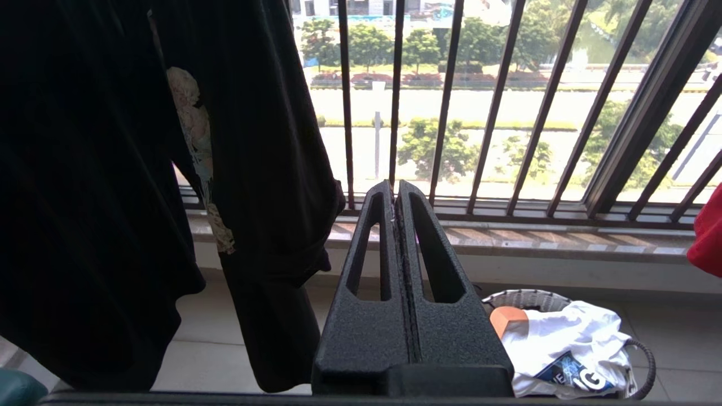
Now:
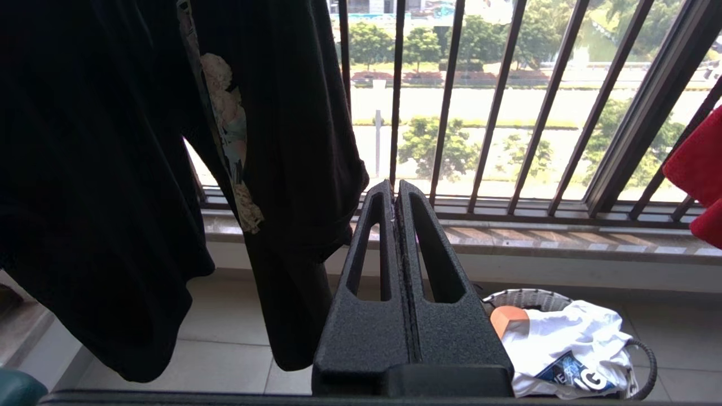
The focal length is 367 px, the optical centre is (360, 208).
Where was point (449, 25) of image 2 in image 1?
[448, 26]
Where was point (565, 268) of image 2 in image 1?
[564, 269]
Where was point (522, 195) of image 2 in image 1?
[521, 196]
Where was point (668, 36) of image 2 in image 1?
[665, 38]
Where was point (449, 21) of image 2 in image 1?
[448, 23]
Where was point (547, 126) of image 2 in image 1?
[546, 128]
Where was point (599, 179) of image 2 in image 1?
[597, 179]
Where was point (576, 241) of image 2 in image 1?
[575, 241]
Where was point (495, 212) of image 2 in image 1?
[494, 213]
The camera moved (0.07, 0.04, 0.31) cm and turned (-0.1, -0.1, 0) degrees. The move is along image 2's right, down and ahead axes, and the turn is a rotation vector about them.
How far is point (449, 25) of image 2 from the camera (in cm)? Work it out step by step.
Same point in image 1: (448, 26)
Lens distortion: small
Without the rotation = (448, 26) rotated by (0.1, 0.1, 0) degrees = (449, 25)
Shift in x = 449 - 449 = 0 px, too small to triangulate
Depth ~ 85.8 cm
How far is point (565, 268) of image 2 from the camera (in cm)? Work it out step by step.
Same point in image 1: (564, 269)
Lens distortion: small
Without the rotation = (564, 269) rotated by (0.1, 0.1, 0) degrees = (565, 268)
Shift in x = 565 - 565 = 0 px, too small to triangulate
Depth ~ 124.3 cm
